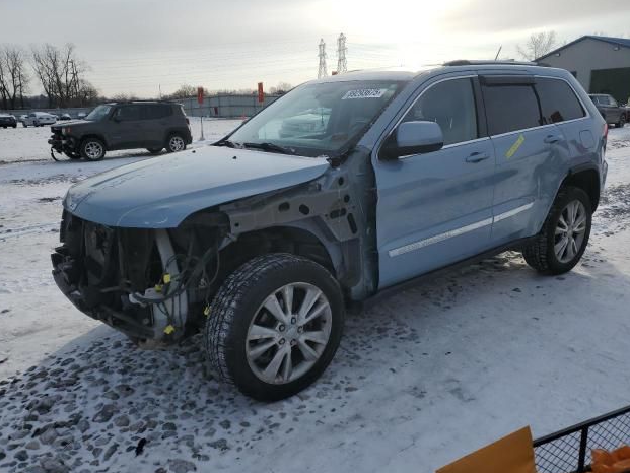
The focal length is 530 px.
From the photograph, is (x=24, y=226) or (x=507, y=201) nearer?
(x=507, y=201)

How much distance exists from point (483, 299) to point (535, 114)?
1592 millimetres

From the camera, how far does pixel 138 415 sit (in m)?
2.85

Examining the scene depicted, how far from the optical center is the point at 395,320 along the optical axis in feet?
13.0

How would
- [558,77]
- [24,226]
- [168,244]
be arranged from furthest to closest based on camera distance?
[24,226] → [558,77] → [168,244]

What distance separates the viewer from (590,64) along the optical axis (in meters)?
43.7

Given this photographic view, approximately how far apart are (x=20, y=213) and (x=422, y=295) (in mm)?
6298

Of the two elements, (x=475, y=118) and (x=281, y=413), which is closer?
(x=281, y=413)

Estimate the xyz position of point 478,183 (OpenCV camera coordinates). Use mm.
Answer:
(1172, -382, 3769)

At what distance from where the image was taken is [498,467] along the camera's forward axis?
5.50 feet

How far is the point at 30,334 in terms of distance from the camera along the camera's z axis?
12.5 feet

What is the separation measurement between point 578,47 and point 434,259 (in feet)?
160

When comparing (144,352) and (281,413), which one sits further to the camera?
(144,352)

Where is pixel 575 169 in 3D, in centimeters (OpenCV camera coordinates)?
(229, -59, 460)

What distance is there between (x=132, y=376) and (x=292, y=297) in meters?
1.18

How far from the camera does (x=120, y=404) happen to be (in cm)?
295

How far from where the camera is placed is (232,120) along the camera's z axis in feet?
141

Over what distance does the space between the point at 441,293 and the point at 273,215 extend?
217 cm

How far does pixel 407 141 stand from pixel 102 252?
1905mm

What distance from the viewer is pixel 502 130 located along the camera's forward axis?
4.01m

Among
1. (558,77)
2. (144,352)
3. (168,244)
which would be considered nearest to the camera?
(168,244)

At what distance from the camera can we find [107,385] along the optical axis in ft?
10.3

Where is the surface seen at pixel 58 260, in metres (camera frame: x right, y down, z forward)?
(-1.63, 0.15, 3.33)
